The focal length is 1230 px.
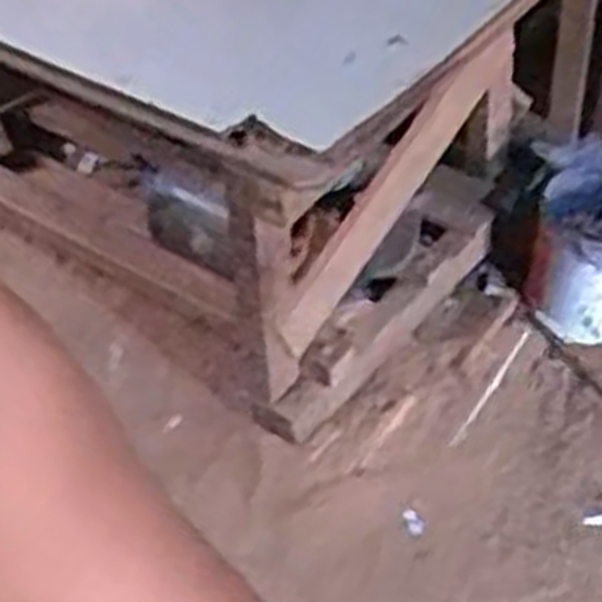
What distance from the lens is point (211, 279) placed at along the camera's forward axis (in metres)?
1.734

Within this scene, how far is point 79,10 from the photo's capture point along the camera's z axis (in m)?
1.548

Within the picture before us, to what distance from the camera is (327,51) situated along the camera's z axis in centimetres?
145.9

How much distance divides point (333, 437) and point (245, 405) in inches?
5.11

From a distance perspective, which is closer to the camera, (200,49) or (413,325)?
(200,49)

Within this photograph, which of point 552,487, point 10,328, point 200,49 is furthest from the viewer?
point 552,487

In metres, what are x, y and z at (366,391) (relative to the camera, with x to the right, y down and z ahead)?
(0.089, 0.123, 1.705)

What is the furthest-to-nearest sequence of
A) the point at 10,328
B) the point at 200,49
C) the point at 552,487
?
the point at 552,487
the point at 200,49
the point at 10,328

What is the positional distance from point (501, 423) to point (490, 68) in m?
0.523

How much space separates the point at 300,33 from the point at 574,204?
0.524m

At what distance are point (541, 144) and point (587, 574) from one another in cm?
62.1

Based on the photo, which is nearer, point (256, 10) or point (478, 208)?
point (256, 10)

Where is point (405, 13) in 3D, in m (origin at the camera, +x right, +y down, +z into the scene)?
(0.126, -0.345, 1.462)

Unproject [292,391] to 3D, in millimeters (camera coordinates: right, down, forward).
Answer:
(-12, 118, 1624)

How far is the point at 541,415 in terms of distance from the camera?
1725mm

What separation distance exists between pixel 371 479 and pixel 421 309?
26.3 cm

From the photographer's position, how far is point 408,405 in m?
1.662

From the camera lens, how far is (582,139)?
180.1 centimetres

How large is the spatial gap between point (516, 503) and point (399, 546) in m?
0.182

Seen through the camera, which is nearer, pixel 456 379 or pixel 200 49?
pixel 200 49

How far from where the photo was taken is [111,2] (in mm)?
1544

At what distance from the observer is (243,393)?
1.674 m

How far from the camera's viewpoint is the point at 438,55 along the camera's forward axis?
4.502 feet
